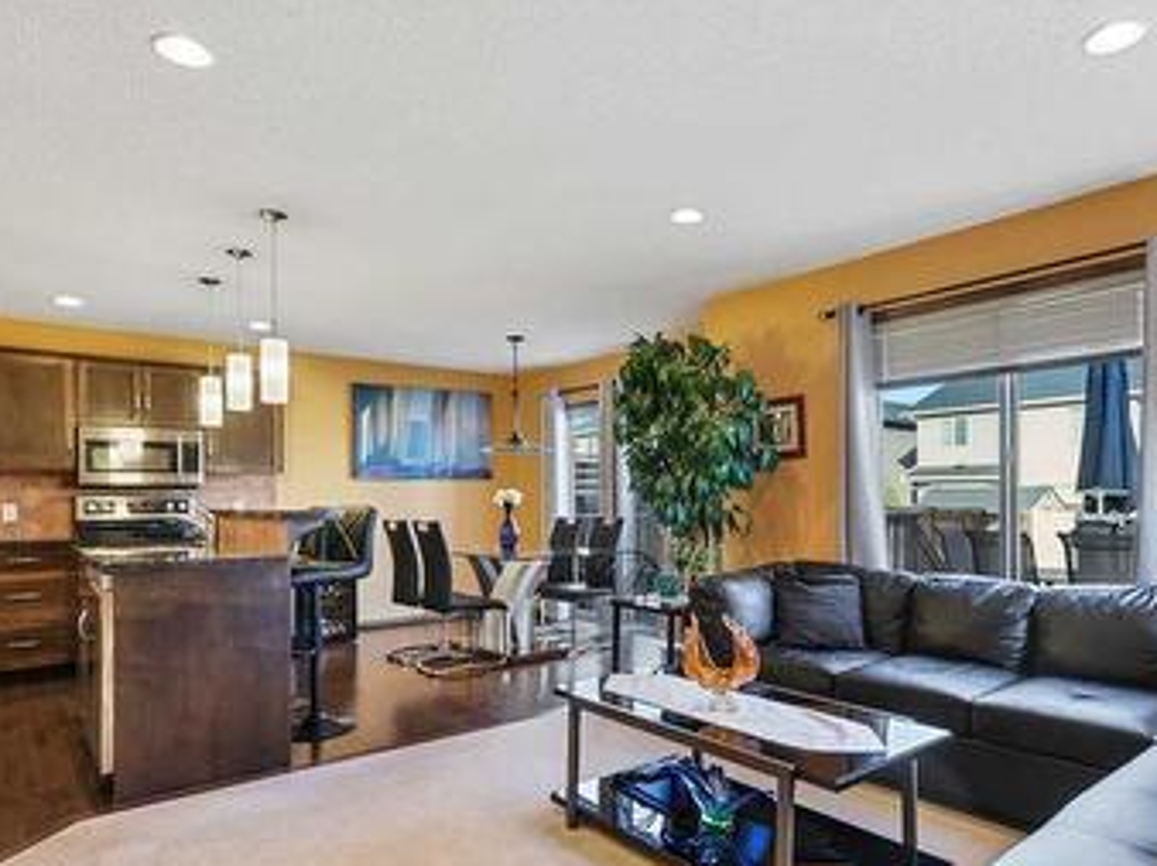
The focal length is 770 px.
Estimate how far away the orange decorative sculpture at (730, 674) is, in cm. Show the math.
Endpoints: (729, 623), (729, 697)
Actual size ≈ 25.4 cm
Size in pixels = 697 − 623 = 74 px
Depth = focal length × actual size / size in pixels = 770 × 25.4 / 74 = 264.3 cm
